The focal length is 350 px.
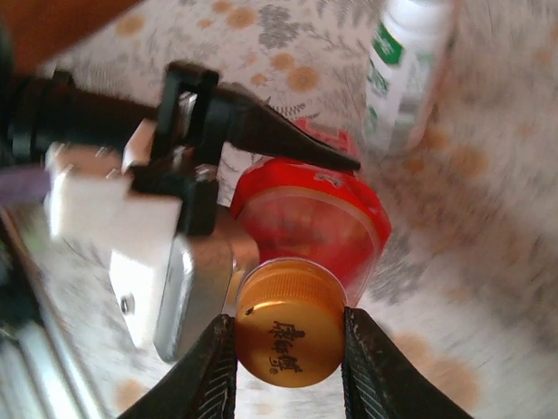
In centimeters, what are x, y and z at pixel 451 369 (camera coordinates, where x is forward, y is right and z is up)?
(29.8, 14.8, -13.7)

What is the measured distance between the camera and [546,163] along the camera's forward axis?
0.351 m

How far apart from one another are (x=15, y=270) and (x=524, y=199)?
0.545 meters

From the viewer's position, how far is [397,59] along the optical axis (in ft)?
0.861

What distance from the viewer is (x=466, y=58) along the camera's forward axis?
1.354 ft

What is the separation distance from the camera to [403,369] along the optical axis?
63 mm

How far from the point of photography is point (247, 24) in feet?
1.607

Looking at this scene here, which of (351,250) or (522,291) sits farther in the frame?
(522,291)

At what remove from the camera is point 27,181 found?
0.078 meters

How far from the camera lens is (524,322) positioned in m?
0.303

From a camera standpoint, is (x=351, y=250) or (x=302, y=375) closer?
(x=302, y=375)

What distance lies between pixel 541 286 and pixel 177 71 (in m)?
0.347

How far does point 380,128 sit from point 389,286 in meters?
0.152

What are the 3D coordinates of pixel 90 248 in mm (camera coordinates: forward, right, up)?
(400, -215, -44)

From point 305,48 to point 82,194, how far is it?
1.436 ft

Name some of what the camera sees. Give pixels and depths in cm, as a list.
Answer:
- white bottle [406,73]: 27.0 cm
- red bottle [311,218]: 12.0 cm
- orange cap [290,324]: 8.4 cm

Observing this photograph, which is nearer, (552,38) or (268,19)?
(552,38)

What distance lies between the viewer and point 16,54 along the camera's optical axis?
0.542m
